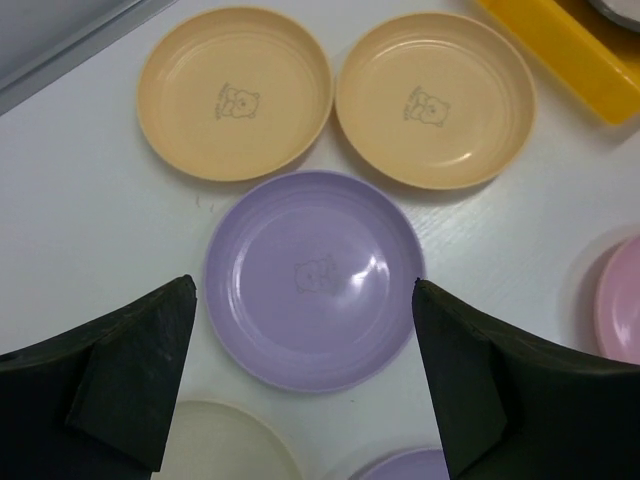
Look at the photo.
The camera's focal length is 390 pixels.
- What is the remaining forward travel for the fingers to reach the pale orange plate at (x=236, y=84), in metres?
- 0.313 metres or so.
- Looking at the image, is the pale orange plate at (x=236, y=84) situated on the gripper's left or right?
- I'm going with left.
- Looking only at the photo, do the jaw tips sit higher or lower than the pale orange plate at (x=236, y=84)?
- The jaw tips are lower in the photo.
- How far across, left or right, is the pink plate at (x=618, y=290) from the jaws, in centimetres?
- It's 28.4 centimetres to the right.
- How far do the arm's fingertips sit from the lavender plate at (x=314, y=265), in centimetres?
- 22.2 centimetres away.
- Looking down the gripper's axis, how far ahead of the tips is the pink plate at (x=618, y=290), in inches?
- Something like 4.5 inches.
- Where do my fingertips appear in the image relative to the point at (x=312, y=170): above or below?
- The fingertips appear below the point at (x=312, y=170) in the image.
